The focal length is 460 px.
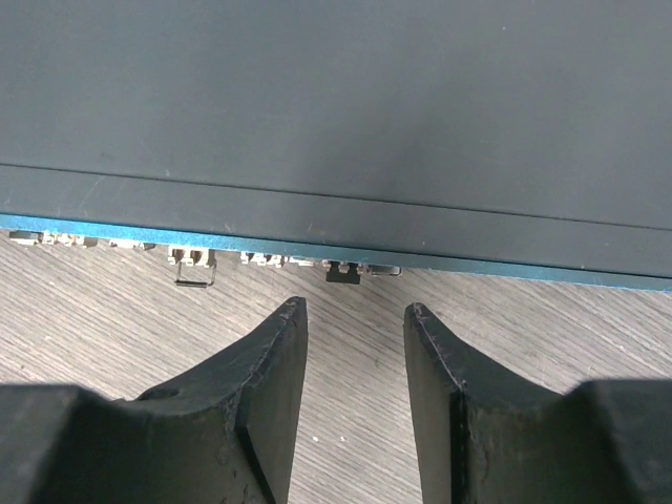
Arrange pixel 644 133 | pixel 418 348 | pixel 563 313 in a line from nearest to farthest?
pixel 418 348, pixel 644 133, pixel 563 313

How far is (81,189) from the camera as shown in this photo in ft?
0.489

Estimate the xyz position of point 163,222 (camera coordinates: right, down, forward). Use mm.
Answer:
(-55, -9, 149)

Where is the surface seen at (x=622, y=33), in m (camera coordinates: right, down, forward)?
(0.087, -0.067, 0.133)

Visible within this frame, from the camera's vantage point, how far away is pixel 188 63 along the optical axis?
0.472 ft

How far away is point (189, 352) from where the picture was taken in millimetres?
196

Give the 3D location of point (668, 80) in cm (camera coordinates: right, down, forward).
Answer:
(10.3, -5.3, 13.3)

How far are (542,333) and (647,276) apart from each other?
0.178 feet

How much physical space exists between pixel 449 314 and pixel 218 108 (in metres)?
0.119

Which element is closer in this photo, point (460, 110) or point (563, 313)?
point (460, 110)

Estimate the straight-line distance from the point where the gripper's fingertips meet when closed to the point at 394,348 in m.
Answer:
0.051

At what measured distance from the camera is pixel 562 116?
0.448ft

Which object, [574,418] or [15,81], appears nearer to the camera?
[574,418]

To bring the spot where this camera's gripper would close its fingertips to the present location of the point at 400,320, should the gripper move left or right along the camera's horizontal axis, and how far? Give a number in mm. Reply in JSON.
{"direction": "right", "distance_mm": 21}

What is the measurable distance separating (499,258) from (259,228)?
0.078 meters

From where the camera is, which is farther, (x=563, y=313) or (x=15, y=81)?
(x=563, y=313)

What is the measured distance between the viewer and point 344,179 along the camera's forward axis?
0.144 m

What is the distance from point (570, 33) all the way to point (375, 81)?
0.062 m

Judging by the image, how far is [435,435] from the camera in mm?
84

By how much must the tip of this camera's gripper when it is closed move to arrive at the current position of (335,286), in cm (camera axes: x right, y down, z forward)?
(-0.6, -0.6, 4.1)

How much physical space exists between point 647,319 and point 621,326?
1.2cm

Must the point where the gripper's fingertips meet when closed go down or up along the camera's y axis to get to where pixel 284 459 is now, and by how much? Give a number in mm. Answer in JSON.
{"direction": "down", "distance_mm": 29}

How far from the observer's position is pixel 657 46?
0.133 m

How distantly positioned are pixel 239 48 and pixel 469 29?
7.1cm

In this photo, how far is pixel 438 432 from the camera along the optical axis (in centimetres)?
8.0

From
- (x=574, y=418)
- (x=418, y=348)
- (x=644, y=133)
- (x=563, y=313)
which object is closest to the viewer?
(x=574, y=418)

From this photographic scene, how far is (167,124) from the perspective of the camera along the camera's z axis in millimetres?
146
